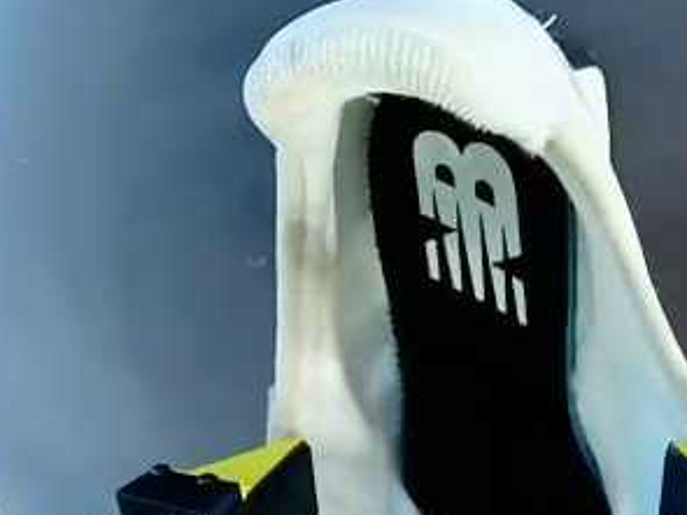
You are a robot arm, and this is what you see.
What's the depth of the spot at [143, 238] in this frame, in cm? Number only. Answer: 25.9
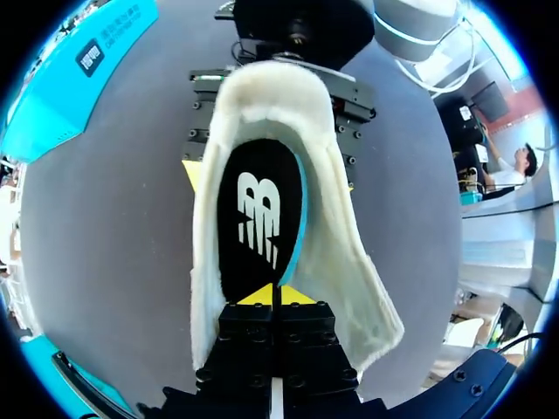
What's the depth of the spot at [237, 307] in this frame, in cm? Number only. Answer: 8.4
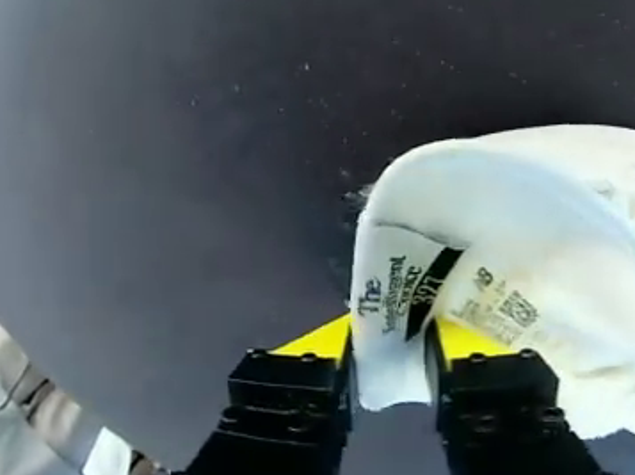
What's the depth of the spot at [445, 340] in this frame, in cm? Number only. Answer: 10.2
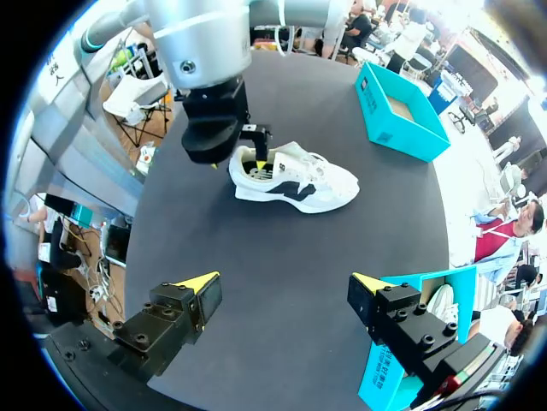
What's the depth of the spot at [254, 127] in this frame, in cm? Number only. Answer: 23.2
